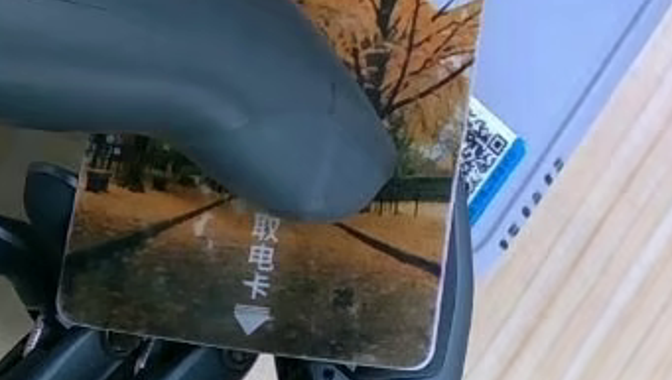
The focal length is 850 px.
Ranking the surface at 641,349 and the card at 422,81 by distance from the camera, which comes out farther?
surface at 641,349
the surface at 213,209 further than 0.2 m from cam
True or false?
false
